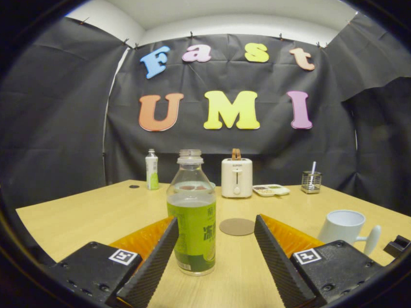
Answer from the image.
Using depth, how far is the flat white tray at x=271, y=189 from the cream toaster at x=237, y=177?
About 18.1cm.
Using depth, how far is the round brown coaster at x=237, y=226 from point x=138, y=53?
About 151.9cm.
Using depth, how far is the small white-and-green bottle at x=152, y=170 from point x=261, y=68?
About 102.1cm.
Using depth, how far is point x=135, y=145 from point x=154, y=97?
About 39.3cm.
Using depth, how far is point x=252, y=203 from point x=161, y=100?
About 88.6cm.
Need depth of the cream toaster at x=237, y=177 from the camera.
I'd say 58.5cm.
